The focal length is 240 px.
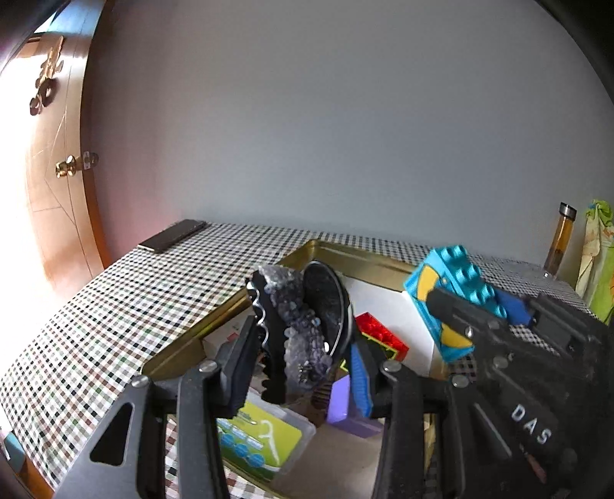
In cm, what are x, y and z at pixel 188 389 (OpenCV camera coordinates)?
(-3.5, 4.0, 6.0)

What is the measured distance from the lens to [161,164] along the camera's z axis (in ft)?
1.641

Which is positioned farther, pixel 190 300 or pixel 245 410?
pixel 190 300

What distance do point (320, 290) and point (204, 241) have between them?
0.385m

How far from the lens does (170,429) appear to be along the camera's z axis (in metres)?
0.127

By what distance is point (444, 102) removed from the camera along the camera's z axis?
32.9 cm

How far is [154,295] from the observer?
274mm

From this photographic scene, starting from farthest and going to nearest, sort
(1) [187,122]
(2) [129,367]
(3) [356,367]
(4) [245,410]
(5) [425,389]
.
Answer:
1. (1) [187,122]
2. (2) [129,367]
3. (4) [245,410]
4. (3) [356,367]
5. (5) [425,389]

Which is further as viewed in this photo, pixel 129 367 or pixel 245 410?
pixel 129 367

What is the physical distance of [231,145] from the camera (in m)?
0.458

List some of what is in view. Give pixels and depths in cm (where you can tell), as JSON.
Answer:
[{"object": "gold tin", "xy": [215, 318], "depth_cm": 19.3}, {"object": "red brick", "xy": [379, 334], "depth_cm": 20.8}, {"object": "green-labelled clear box", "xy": [264, 437]}, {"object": "purple block", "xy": [340, 403], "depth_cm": 13.3}, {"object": "dark crystal-lined rock", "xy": [295, 330], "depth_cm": 10.0}]

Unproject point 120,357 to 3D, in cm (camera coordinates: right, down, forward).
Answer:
(-18.8, 10.0, 17.7)

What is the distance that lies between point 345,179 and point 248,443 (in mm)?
462

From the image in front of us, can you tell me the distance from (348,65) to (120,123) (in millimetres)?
639

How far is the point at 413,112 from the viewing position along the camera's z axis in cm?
35.8

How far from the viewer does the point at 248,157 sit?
466mm

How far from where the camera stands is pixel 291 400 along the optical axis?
0.091 metres

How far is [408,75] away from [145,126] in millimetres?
649
